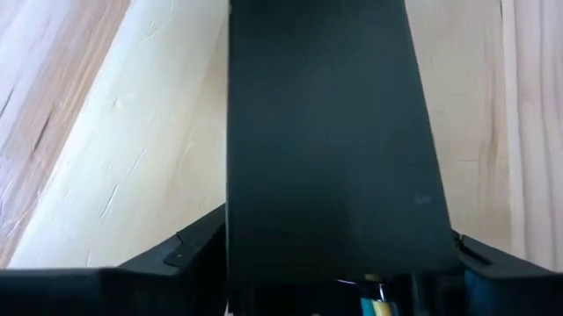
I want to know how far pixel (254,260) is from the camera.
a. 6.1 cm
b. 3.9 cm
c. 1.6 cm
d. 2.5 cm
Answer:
a
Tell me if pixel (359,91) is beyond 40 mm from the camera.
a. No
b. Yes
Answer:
b
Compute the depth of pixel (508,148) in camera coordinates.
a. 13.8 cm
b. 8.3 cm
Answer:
a
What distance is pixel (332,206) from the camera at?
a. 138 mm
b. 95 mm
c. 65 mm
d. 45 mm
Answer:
c
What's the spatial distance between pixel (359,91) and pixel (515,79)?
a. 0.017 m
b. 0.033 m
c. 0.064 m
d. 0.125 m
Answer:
d
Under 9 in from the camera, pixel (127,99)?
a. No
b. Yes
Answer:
b
